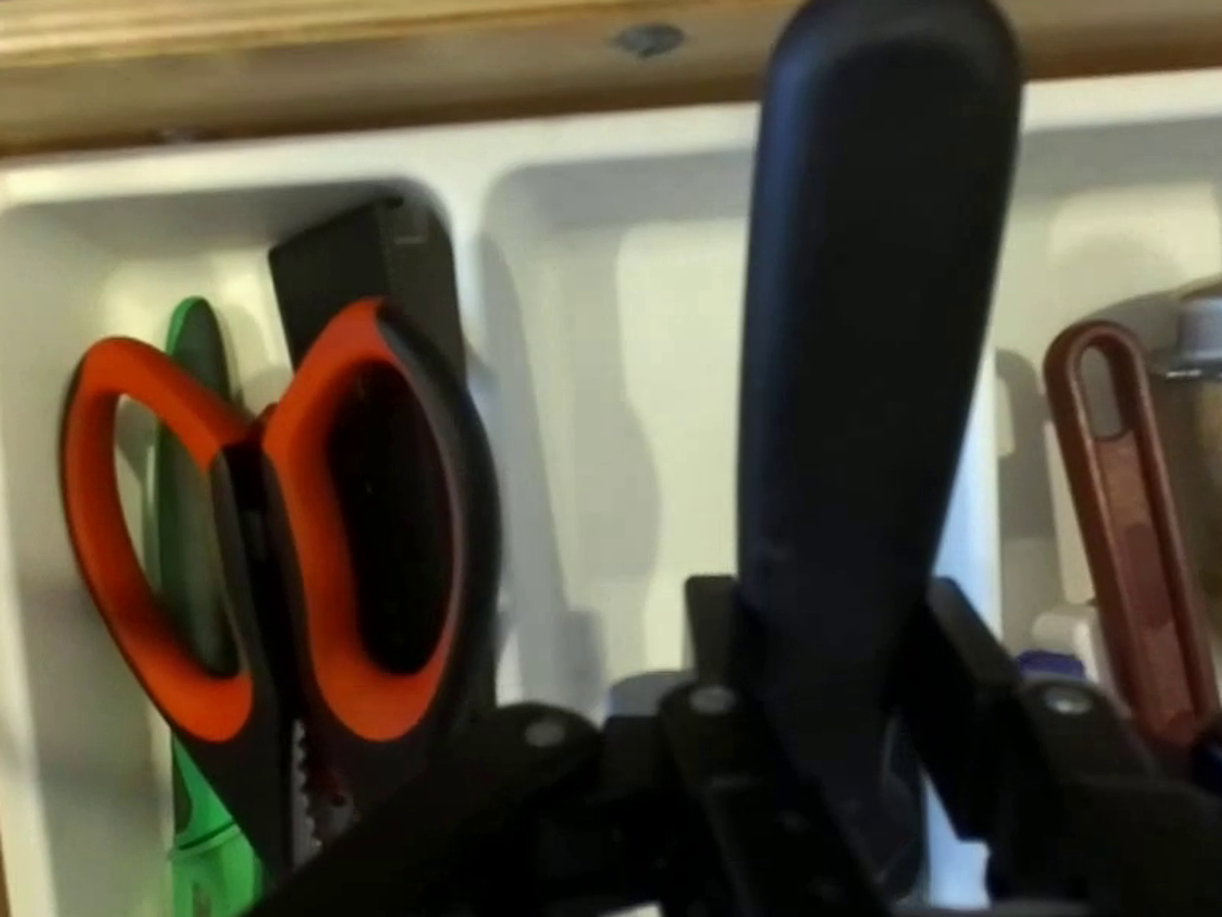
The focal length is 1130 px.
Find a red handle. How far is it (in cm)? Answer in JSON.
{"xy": [130, 372], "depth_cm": 22.1}
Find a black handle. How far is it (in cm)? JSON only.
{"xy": [891, 74], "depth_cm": 11.1}
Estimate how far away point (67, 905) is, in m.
0.226
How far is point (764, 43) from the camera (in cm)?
18.0
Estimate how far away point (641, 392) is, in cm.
25.2
